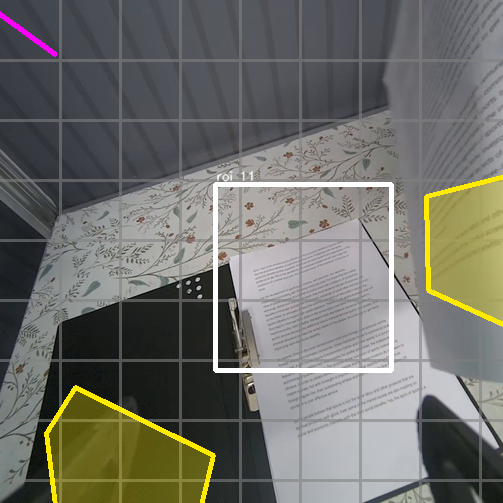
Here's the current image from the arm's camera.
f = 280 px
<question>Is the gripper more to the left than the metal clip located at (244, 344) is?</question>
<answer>nope</answer>
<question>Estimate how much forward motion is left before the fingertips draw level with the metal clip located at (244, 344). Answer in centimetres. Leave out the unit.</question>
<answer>20.8</answer>
